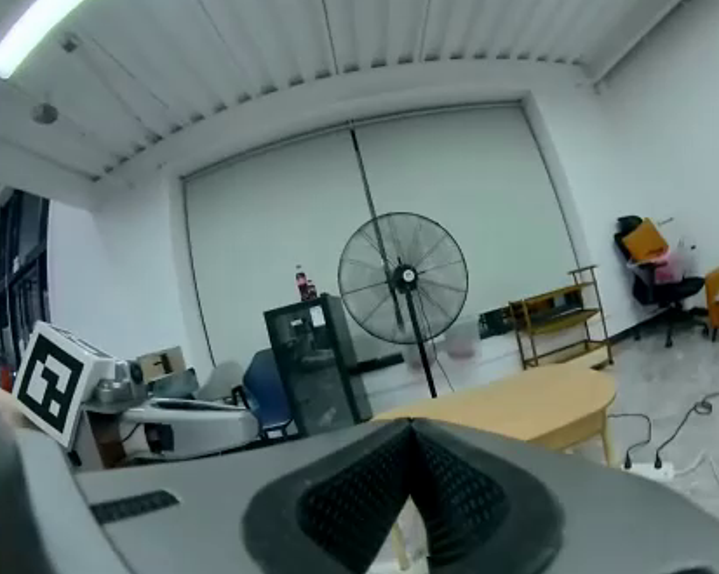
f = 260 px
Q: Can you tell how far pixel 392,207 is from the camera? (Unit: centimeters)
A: ~218.0 centimeters
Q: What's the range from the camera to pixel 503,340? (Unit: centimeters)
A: ~194.4 centimeters
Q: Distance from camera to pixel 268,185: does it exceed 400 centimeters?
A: no
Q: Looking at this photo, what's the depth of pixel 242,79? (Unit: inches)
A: ~71.6 inches
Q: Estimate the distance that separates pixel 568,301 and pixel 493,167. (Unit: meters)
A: ~1.527 meters
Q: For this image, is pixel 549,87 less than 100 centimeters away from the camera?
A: no
